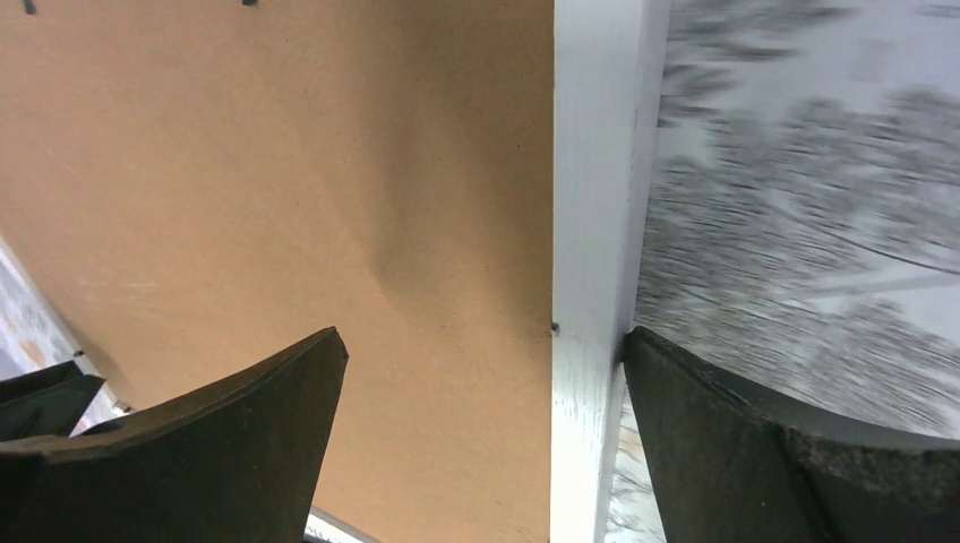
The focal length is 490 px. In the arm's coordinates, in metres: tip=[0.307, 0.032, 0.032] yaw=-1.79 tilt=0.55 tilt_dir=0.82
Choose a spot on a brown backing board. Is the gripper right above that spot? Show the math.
Brown backing board: pixel (274, 158)
Going straight down, the gripper lands at: (513, 298)
Error right in the image ≈ -0.102 m
Error up in the image ≈ 0.032 m
Image right, in the arm's axes = (cos(yaw), sin(yaw)) = (cos(-1.79), sin(-1.79)) = (-0.217, -0.976)
Image up, in the arm's axes = (-sin(yaw), cos(yaw)) = (0.976, -0.217)
Move = error right × image right + error up × image up = -0.102 × (-0.217, -0.976) + 0.032 × (0.976, -0.217) = (0.053, 0.093) m
New position = tip + move = (0.307, 0.032) + (0.053, 0.093) = (0.360, 0.125) m
Length of the move = √(0.053² + 0.093²) = 0.107 m
Lined up (within 0.02 m)? 0.107 ≥ 0.02, so no
